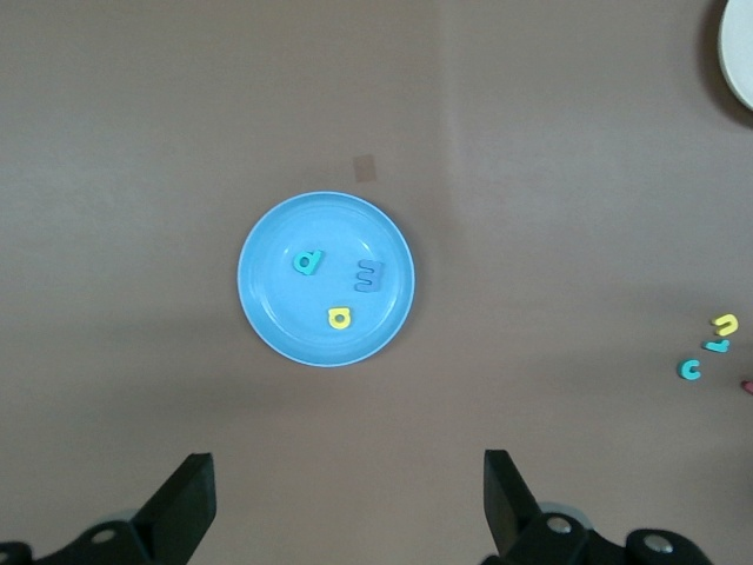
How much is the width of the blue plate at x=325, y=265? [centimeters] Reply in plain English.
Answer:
The blue plate at x=325, y=265 is roughly 19.8 centimeters across.
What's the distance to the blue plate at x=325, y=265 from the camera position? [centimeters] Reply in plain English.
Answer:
The blue plate at x=325, y=265 lies at roughly 53.0 centimeters from the camera.
